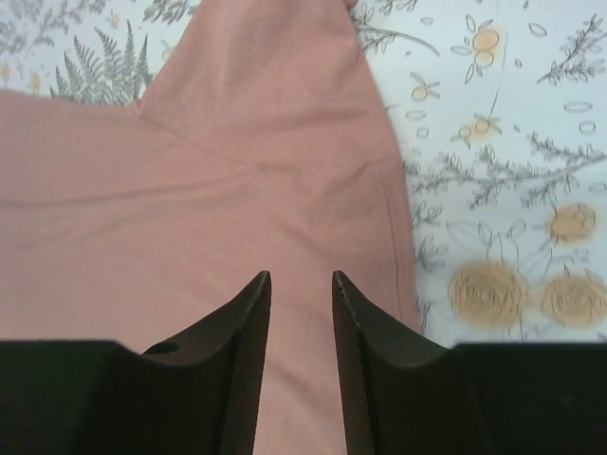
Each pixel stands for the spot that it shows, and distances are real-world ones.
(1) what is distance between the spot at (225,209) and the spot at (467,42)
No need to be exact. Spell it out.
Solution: one hundred eighty-nine millimetres
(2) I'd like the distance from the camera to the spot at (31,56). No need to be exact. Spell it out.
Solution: three hundred seventy-eight millimetres
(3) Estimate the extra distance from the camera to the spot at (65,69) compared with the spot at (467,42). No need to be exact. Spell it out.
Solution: one hundred fifty millimetres
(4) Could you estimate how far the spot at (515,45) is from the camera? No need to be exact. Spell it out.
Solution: one hundred ninety-five millimetres
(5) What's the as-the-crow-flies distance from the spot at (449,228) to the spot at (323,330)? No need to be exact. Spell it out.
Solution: one hundred three millimetres
